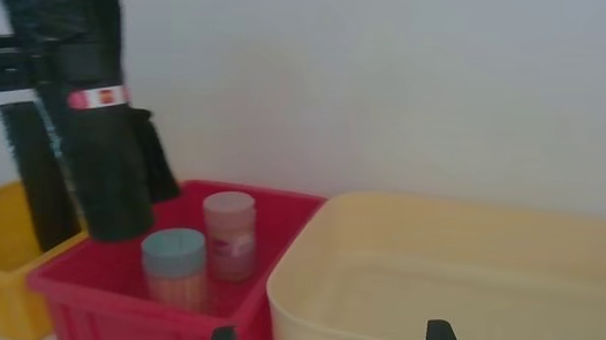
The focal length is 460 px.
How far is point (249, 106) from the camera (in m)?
0.530
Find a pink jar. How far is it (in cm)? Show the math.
Pixel: (230, 234)
Opposite edges: (228, 192), (236, 280)
Apparent span = √((236 - 228)² + (280 - 192)²) = 88 px
Real span ≈ 8.9 cm
Depth = focal length · real span / apparent span = 460 · 8.9 / 88 = 46.5 cm
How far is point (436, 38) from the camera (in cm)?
44.8
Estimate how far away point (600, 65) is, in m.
0.419
